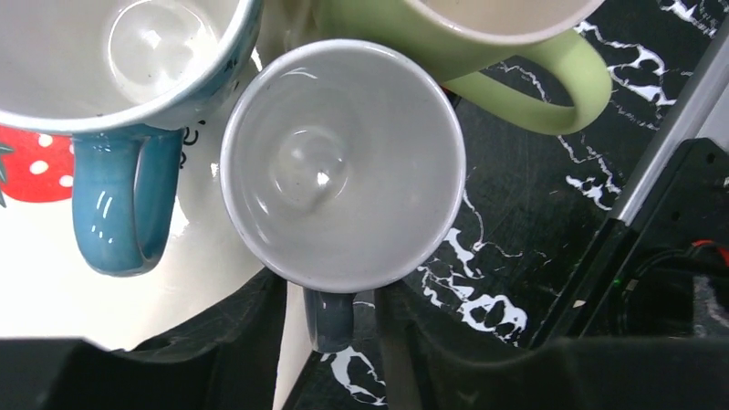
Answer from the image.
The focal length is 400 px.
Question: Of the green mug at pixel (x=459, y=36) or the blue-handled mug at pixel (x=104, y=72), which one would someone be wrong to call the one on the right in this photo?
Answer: the blue-handled mug

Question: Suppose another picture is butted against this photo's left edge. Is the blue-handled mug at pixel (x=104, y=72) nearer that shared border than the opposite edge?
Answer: yes

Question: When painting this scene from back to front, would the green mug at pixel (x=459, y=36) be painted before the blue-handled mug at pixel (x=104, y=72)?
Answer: no

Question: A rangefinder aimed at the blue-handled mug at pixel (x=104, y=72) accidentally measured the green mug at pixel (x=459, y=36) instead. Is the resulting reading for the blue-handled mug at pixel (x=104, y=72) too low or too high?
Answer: too low

